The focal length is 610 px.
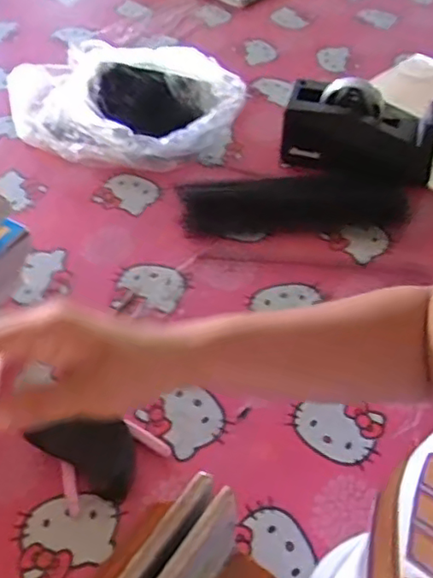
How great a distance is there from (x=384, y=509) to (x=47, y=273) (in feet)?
1.61

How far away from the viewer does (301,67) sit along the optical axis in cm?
102.7

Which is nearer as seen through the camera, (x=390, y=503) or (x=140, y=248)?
(x=390, y=503)

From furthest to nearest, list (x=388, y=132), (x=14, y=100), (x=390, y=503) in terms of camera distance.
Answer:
(x=14, y=100) > (x=388, y=132) > (x=390, y=503)

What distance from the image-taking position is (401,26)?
105.7 centimetres

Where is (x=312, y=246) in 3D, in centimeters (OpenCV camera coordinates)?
(11.6, -5.2, 74.8)

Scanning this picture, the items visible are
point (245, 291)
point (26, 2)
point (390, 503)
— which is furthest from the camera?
point (26, 2)

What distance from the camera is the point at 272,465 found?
1.912 ft

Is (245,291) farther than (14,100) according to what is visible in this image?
No

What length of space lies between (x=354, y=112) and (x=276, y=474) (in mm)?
455

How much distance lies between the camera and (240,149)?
879 millimetres

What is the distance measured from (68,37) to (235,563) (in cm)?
91.5

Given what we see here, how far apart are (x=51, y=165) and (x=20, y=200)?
0.07 metres

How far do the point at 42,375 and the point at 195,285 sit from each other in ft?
1.34

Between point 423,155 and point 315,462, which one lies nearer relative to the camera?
point 315,462

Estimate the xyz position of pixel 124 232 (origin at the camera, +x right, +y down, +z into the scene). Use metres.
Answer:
(-0.115, -0.071, 0.763)

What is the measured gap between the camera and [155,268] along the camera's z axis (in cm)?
72.7

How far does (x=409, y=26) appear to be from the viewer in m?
1.04

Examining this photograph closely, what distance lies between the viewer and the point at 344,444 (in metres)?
0.60

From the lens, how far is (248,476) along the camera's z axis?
57.3cm

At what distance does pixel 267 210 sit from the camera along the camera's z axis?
0.77 meters

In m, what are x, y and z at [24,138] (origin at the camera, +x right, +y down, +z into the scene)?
(-0.275, -0.216, 0.868)

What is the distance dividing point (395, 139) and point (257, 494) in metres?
0.48
